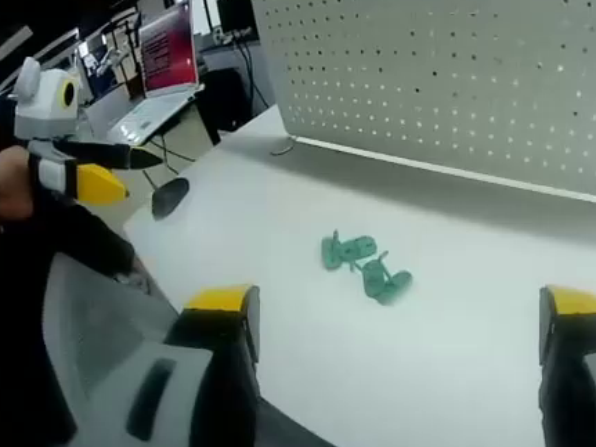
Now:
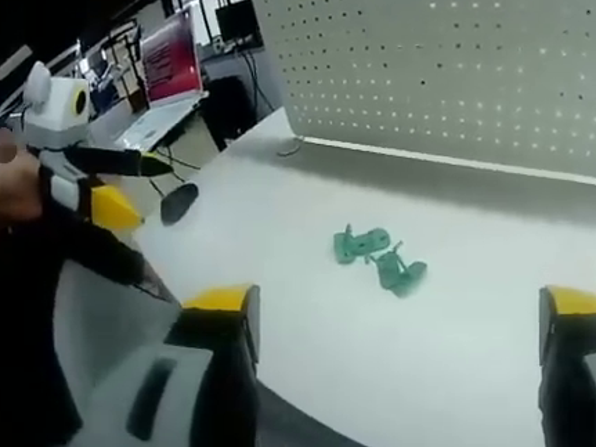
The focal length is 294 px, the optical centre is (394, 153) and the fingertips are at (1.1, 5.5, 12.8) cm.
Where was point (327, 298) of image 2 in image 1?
[315, 303]
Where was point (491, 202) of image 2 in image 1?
[480, 214]
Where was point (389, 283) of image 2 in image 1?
[373, 291]
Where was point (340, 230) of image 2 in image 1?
[328, 235]
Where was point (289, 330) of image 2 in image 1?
[277, 333]
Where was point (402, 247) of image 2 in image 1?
[387, 257]
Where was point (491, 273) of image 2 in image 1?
[476, 286]
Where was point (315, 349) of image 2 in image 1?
[302, 353]
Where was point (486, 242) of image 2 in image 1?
[472, 255]
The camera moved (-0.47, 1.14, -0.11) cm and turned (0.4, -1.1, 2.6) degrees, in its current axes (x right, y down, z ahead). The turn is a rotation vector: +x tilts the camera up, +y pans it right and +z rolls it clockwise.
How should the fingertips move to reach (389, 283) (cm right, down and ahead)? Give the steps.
Match in image 1: (373, 291)
Lens distortion: too large to triangulate
Depth by eye ≈ 27.9 cm
Right of the camera ≈ -0.6 cm
Down from the camera ≈ 13.2 cm
Offset = (right, down, depth) - fingertips = (-0.6, 13.2, 27.9) - (1.1, 5.5, 12.8) = (-1.7, 7.7, 15.1) cm
Would the fingertips close on that exact spot? no
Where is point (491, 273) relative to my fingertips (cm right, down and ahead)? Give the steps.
Match in image 1: (476, 286)
Lens distortion: too large to triangulate
Depth by eye ≈ 27.3 cm
Right of the camera ≈ 10.0 cm
Down from the camera ≈ 12.3 cm
Offset = (right, down, depth) - fingertips = (10.0, 12.3, 27.3) - (1.1, 5.5, 12.8) = (8.9, 6.8, 14.5) cm
Would the fingertips close on that exact spot? no
